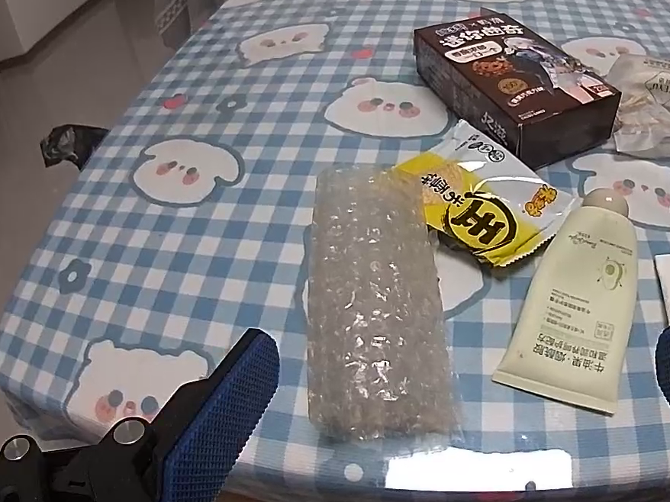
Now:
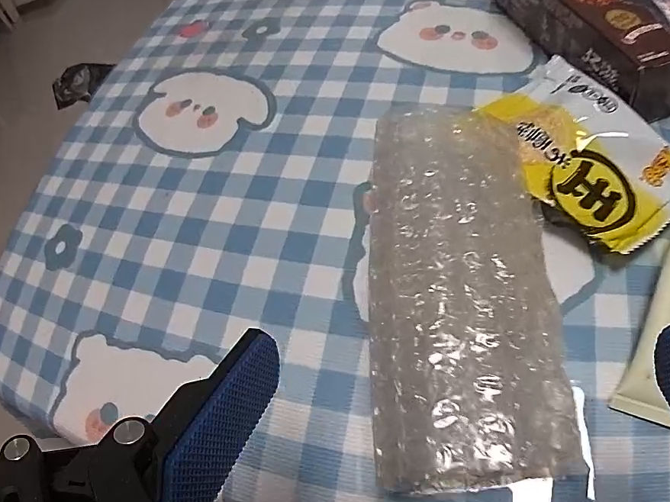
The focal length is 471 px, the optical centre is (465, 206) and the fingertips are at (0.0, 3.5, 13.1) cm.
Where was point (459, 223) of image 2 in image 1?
[368, 244]
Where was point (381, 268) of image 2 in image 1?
[315, 277]
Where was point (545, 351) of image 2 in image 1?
[431, 339]
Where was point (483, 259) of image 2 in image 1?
[386, 270]
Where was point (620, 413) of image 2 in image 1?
[503, 385]
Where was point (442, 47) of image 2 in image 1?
[376, 117]
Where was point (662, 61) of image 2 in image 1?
[540, 117]
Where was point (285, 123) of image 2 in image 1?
[252, 181]
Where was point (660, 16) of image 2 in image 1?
[545, 80]
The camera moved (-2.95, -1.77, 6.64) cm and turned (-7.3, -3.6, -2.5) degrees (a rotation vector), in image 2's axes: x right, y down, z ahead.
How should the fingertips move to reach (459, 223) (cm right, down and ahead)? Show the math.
Match in image 1: (368, 244)
Lens distortion: small
With the camera's turn undone = (368, 244) rotated by (7.3, 3.6, 2.5) degrees = (398, 180)
Shift in x = 398 - 459 = -61 px
Pixels from centre = 398 - 465 = -67 px
Depth = (focal length * move right - pixels from centre * move ahead) / shift = (471 * (-2.95) - (-67) * 6.64) / (-61) = (-1389.45 - (-444.88)) / (-61) = -944.57 / (-61) = 15.5 cm
Right of the camera = (x - centre x) * depth / focal length = (459 - 465) * 15.5 / 471 = -0.2 cm
Down from the camera = (y - centre y) * depth / focal length = (223 - 206) * 15.5 / 471 = 0.6 cm
From the fingertips = (right, down, depth) - fingertips = (-0.2, 0.6, 15.5) - (0.0, 3.5, 13.1) = (-0.2, -2.9, 2.4) cm
Between the fingers? no
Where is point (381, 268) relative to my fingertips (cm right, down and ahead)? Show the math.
Match in image 1: (315, 277)
Lens distortion: small
With the camera's turn undone = (315, 277) rotated by (7.3, 3.6, 2.5) degrees = (347, 210)
Shift in y = 210 - 268 = -58 px
Pixels from centre = 210 - 206 = 4 px
Depth = (focal length * move down - pixels from centre * move ahead) / shift = (471 * (-1.77) - 4 * 6.64) / (-58) = (-833.67 - 26.56) / (-58) = -860.23 / (-58) = 14.8 cm
Right of the camera = (x - centre x) * depth / focal length = (381 - 465) * 14.8 / 471 = -2.6 cm
Down from the camera = (y - centre y) * depth / focal length = (268 - 206) * 14.8 / 471 = 1.9 cm
From the fingertips = (right, down, depth) - fingertips = (-2.6, 1.9, 14.8) - (0.0, 3.5, 13.1) = (-2.6, -1.6, 1.7) cm
Between the fingers? no
